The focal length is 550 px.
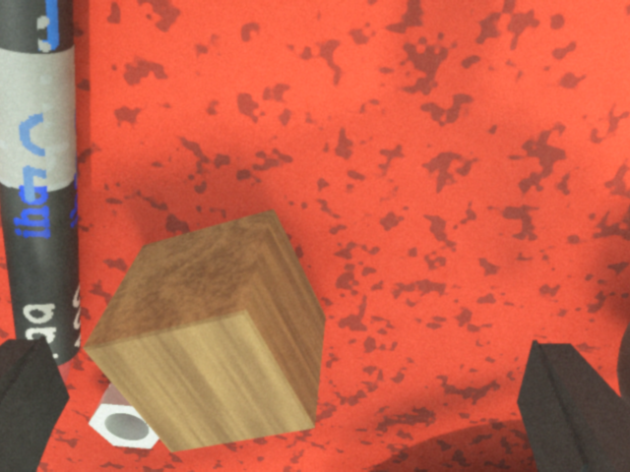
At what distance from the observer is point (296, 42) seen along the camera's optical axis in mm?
85

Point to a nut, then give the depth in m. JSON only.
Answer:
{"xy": [121, 423], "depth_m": 0.138}

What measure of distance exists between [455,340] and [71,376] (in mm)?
93

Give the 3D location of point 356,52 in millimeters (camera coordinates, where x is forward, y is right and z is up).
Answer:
(85, 7, 29)

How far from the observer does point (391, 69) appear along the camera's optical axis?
8.6 cm

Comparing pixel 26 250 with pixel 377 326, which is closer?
pixel 26 250

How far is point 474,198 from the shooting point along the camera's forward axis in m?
0.098

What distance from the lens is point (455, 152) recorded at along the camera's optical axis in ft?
0.306

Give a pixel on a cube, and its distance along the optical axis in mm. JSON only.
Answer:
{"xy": [216, 335], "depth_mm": 83}

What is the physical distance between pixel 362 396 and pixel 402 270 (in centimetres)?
4.0

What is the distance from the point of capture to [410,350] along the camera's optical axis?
0.121 m

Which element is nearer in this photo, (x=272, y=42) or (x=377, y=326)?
(x=272, y=42)

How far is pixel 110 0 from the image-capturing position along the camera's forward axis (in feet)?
0.276

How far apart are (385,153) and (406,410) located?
70mm

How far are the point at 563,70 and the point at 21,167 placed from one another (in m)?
0.086

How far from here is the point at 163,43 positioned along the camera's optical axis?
0.087 m

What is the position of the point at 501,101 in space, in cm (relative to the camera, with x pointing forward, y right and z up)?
(8.7, 3.0, 2.2)

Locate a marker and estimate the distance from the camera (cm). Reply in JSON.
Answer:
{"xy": [35, 163], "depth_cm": 8.8}

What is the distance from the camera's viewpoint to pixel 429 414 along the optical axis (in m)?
0.134
